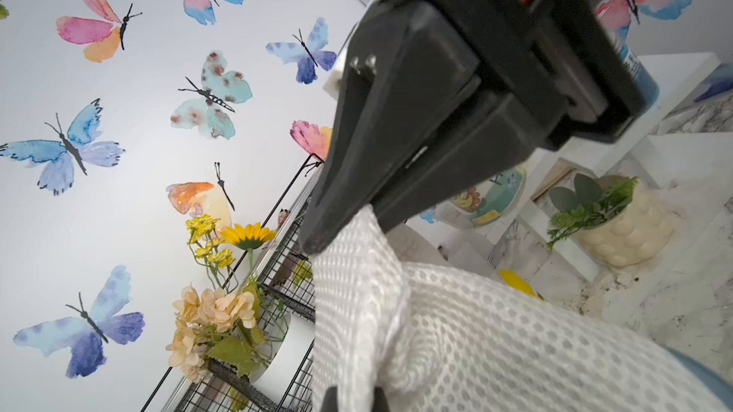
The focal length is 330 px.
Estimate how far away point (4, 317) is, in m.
0.406
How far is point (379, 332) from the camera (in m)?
0.081
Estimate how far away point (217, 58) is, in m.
0.562
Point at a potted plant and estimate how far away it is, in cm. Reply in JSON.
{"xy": [610, 213], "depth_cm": 40.0}
